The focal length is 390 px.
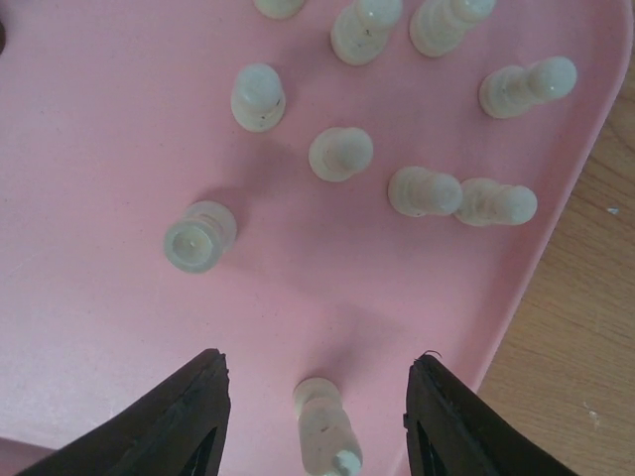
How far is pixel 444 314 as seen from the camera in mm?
137

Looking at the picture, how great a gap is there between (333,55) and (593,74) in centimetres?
8.6

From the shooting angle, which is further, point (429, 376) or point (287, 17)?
point (287, 17)

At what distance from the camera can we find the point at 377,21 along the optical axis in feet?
0.304

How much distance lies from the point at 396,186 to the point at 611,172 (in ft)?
0.278

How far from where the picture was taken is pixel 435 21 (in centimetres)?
10.8

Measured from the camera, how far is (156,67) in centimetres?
11.1

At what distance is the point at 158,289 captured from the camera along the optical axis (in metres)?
0.121

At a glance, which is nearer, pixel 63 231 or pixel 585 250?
pixel 63 231

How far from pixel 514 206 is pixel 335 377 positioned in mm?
80

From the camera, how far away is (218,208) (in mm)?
115

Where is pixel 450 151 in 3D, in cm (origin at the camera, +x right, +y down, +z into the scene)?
(4.4, -2.8, 12.7)

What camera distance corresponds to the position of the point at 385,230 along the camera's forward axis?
0.128m

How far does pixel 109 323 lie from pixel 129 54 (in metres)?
0.081

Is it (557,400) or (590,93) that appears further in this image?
(557,400)

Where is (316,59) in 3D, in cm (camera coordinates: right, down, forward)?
(-0.1, -5.4, 11.6)

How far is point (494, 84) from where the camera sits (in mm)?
119
